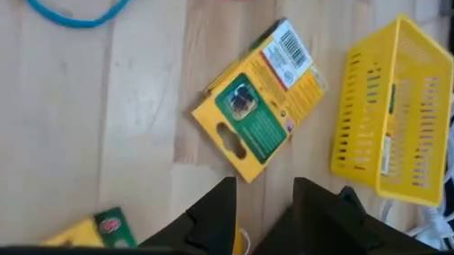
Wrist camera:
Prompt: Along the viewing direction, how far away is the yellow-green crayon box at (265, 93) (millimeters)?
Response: 219 mm

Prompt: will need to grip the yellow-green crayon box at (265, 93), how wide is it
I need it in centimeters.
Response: 7.2 cm

